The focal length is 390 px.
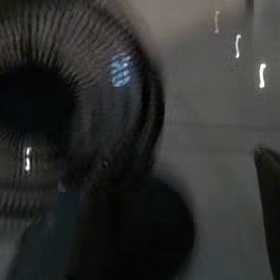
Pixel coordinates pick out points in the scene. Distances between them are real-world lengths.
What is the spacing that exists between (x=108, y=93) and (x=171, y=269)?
0.469m

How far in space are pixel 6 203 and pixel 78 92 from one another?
0.169 meters

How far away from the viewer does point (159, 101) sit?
491 mm

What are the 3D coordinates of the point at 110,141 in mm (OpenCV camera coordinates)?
(-38, 2, 506)

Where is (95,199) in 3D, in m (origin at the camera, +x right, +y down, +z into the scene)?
(-0.011, 0.014, 0.094)

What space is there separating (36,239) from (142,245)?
0.785 meters

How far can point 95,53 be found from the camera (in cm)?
47.0

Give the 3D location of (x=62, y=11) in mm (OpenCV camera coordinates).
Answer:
(-89, -149, 438)

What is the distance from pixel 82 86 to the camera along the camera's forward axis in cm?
48.8

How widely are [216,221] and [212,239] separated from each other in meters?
0.039

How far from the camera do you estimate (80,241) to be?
79 millimetres

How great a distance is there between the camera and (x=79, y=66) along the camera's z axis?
0.478 m

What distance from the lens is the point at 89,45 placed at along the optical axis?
46.5 centimetres

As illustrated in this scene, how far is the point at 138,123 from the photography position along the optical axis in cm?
49.9

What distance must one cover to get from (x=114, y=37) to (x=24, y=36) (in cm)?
10.4

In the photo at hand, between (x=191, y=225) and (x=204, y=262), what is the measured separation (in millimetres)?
79

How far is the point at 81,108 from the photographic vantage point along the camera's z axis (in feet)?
1.627

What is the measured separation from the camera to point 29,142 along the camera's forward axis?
494 mm
